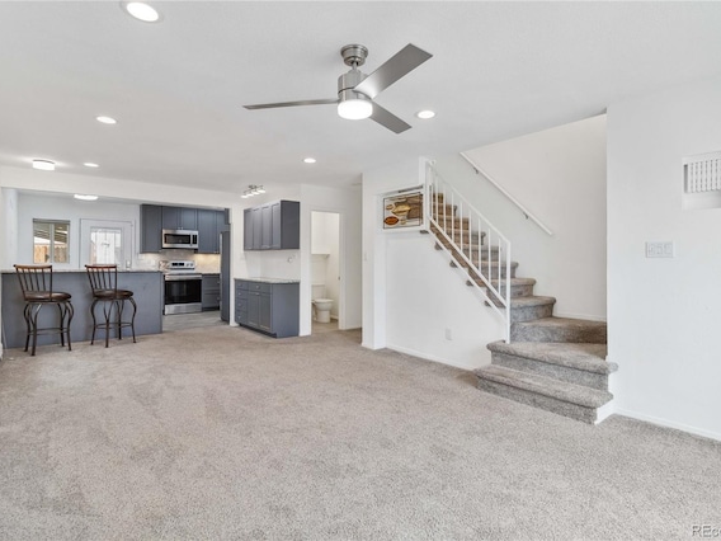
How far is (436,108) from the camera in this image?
10.3 feet

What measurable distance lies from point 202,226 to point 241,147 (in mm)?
5169

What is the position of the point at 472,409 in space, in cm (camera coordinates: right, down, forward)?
(87, 107, 306)

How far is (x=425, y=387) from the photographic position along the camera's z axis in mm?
3581

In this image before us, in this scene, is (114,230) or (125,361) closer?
(125,361)

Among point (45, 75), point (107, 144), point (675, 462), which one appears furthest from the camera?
point (107, 144)

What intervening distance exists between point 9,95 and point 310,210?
12.4ft

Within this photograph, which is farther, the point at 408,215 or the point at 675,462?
the point at 408,215

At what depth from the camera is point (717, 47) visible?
2202mm

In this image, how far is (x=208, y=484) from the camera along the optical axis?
2.02 meters

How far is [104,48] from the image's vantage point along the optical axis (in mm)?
2292

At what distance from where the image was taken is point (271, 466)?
2.20 meters

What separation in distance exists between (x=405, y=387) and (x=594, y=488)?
1.77 meters

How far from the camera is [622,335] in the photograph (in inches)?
117

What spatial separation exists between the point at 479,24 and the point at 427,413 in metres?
2.51

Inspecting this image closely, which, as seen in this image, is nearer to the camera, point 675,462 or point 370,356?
point 675,462

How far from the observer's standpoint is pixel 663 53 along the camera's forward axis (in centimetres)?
227

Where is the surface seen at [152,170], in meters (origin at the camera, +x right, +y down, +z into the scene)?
(-2.75, -1.32, 5.34)

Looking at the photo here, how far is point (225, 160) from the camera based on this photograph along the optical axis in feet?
15.8

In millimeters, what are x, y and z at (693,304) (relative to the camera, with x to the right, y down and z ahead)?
(2229, 225, 2634)

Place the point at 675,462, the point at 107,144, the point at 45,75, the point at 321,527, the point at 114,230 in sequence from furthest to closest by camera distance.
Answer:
the point at 114,230 > the point at 107,144 > the point at 45,75 > the point at 675,462 > the point at 321,527

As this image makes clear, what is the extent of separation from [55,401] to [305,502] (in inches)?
99.6

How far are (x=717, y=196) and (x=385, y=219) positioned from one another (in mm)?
3259
